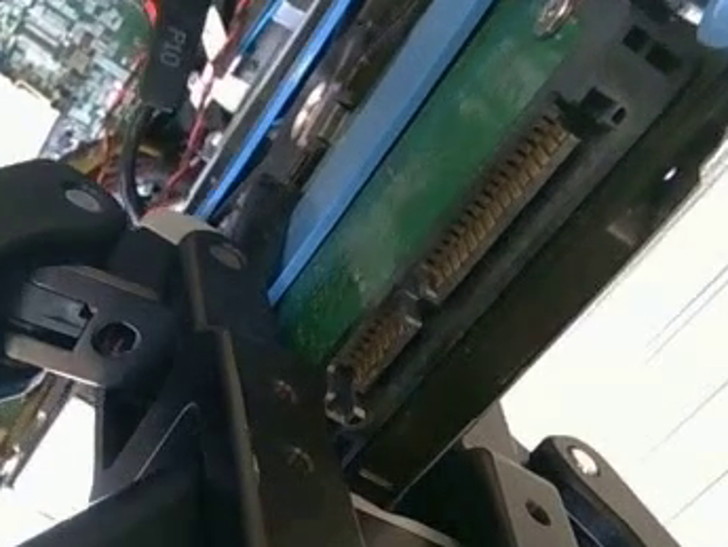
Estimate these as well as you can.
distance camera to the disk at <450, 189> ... 10.5 cm
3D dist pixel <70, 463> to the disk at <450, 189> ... 18.2 cm
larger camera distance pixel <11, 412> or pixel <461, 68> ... Pixel <11, 412>
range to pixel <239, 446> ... 8.1 cm
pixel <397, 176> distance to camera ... 11.9 cm
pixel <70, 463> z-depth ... 24.2 cm
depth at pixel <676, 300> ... 40.4 cm
